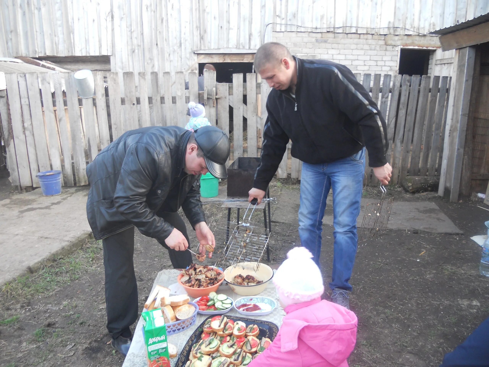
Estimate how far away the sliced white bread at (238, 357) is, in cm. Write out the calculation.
Opposite edges: (242, 349), (231, 363)
Real size ≈ 9.7 cm
Size in the image = sqrt((242 - 231)^2 + (363 - 349)^2) = 18 px
Focal length ≈ 350 px
Distance from the camera = focal length * real size / size in the image = 350 * 9.7 / 18 = 188.6 cm
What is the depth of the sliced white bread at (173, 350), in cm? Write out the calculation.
Opposite edges: (170, 343), (172, 358)
Real size ≈ 8.6 cm
Size in the image = sqrt((172 - 170)^2 + (358 - 343)^2) = 15 px
Distance from the camera = focal length * real size / size in the image = 350 * 8.6 / 15 = 200.7 cm
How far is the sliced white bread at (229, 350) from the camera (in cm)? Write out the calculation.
Opposite edges: (218, 349), (237, 348)
Real size ≈ 10.1 cm
Size in the image = sqrt((237 - 218)^2 + (349 - 348)^2) = 19 px
Distance from the camera = focal length * real size / size in the image = 350 * 10.1 / 19 = 186.1 cm
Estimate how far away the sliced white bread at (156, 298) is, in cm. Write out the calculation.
Opposite edges: (162, 286), (144, 311)
Real size ≈ 20.1 cm
Size in the image = sqrt((162 - 144)^2 + (311 - 286)^2) = 31 px
Distance from the camera = focal length * real size / size in the image = 350 * 20.1 / 31 = 226.9 cm
